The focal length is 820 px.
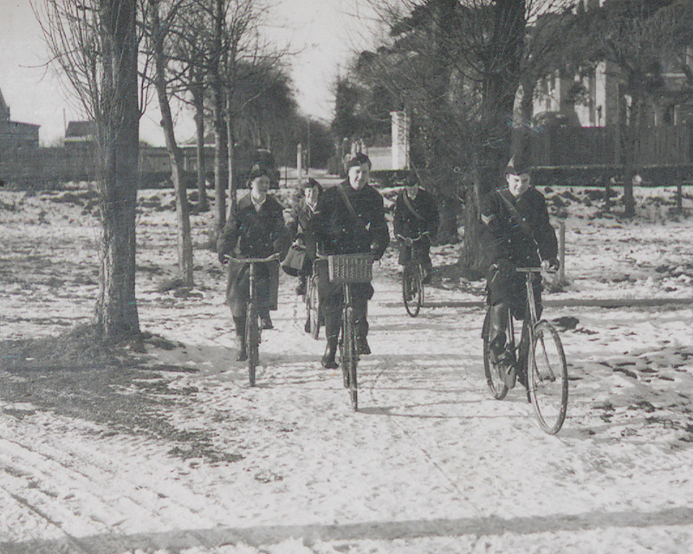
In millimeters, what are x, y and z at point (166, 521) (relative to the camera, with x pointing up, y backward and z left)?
(-1269, -4250, 932)

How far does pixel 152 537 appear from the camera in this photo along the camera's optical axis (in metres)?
4.05

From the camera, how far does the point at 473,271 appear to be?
15.9 metres

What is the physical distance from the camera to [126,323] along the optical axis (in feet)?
29.5

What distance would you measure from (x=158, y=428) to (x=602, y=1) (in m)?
27.4

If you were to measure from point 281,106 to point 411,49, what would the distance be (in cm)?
3254

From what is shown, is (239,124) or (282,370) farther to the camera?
(239,124)

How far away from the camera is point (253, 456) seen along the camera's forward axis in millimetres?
5410

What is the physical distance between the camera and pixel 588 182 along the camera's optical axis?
31906mm

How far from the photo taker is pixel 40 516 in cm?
434

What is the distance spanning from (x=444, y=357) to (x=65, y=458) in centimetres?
433

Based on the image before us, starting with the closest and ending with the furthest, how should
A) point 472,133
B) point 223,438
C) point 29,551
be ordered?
point 29,551
point 223,438
point 472,133

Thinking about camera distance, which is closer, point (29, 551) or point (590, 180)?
point (29, 551)

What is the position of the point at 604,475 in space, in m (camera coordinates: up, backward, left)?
(-1.20, -4.96, -1.56)

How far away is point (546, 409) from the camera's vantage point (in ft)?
20.3

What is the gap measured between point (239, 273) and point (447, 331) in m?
3.38

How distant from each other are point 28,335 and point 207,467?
5.44 metres

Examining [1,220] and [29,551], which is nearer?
[29,551]

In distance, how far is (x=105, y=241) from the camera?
29.4 feet

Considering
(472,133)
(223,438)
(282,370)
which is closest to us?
(223,438)

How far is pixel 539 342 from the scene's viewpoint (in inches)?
231

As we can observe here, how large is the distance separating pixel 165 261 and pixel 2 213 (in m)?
12.5

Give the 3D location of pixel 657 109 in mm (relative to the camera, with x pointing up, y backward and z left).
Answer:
(7221, -35312, -13379)
